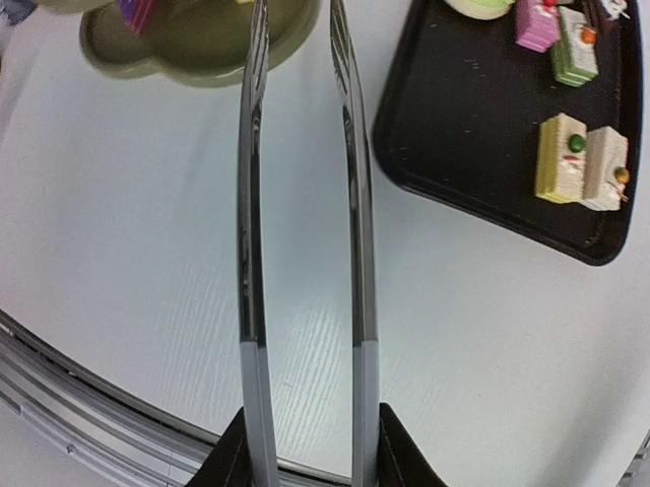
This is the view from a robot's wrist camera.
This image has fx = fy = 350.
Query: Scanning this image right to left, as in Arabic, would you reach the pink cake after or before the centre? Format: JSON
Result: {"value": "before"}
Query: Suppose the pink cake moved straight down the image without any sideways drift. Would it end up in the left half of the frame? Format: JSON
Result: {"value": "no"}
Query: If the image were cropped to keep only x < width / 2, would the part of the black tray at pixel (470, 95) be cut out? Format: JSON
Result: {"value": "yes"}
